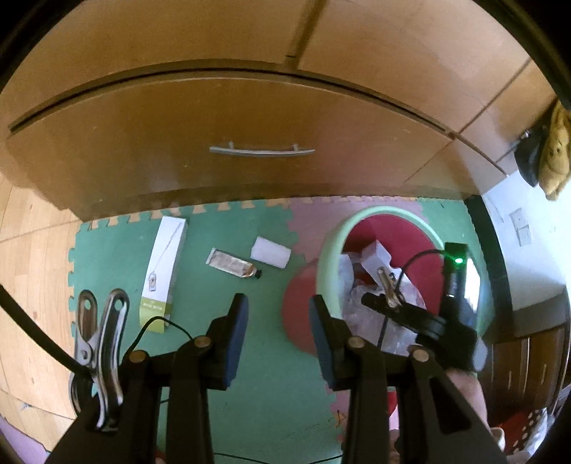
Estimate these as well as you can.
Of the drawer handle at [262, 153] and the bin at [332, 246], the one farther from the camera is the drawer handle.
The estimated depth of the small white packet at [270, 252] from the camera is 18.4 inches.
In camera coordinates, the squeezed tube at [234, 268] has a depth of 17.4 inches.
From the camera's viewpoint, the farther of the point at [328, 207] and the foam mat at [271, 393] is the point at [328, 207].
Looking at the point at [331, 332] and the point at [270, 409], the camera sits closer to the point at [331, 332].
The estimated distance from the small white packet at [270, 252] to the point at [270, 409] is 13.5 inches.
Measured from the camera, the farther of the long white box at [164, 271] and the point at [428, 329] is the long white box at [164, 271].
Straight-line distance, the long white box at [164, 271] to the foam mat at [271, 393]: 12.7 inches.
